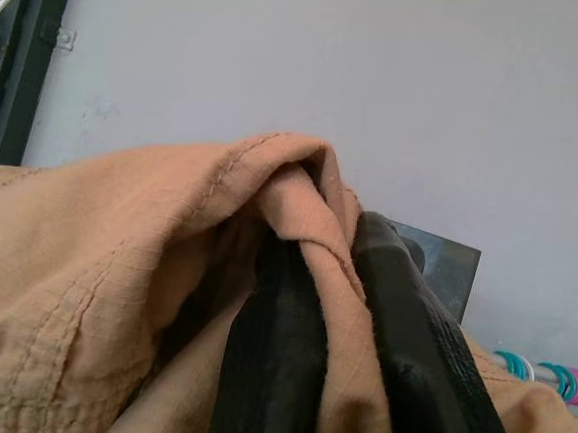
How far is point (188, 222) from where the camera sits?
0.238ft

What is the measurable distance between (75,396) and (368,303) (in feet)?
0.162

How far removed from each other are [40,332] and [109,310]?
1.1 centimetres

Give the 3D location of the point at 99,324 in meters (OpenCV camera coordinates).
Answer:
(-0.030, 0.017, 0.065)

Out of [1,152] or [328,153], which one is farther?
[1,152]

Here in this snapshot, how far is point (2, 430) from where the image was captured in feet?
0.213

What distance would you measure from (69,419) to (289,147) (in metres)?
0.058

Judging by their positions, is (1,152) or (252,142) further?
(1,152)

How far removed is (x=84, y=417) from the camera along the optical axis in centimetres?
6.7

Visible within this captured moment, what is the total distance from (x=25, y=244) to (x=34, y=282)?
10 mm

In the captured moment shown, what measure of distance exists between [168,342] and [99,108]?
759 millimetres

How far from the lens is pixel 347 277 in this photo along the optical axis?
0.208 ft

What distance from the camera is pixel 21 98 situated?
0.729 m

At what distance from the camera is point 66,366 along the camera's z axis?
6.5cm

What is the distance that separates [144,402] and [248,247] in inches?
1.25

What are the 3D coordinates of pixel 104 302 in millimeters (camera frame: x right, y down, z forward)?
(-29, 14, 65)

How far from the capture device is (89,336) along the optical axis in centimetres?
6.5

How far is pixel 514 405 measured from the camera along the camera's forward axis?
70mm

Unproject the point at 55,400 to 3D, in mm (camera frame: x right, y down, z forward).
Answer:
(-37, 29, 65)

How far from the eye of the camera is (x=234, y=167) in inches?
2.89

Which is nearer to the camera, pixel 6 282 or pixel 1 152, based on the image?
pixel 6 282
